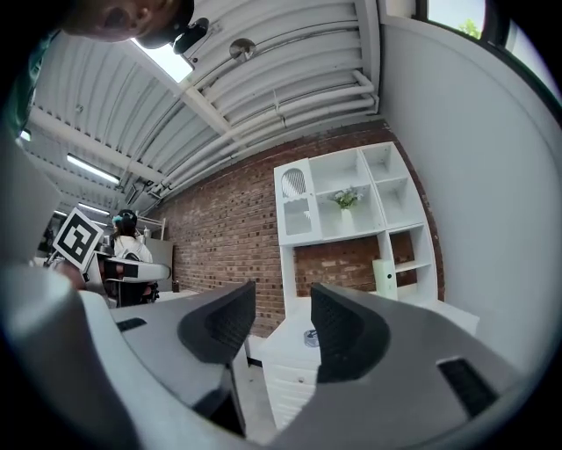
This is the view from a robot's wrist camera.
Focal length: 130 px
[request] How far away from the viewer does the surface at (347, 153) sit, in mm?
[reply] 973 millimetres.
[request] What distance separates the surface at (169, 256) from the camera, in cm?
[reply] 190.7 centimetres.
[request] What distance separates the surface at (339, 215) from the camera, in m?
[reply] 0.984 metres.
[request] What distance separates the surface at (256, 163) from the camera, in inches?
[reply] 69.1 inches.
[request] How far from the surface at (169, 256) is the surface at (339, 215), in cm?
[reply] 269.2 centimetres.
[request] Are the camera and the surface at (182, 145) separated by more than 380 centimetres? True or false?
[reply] False.
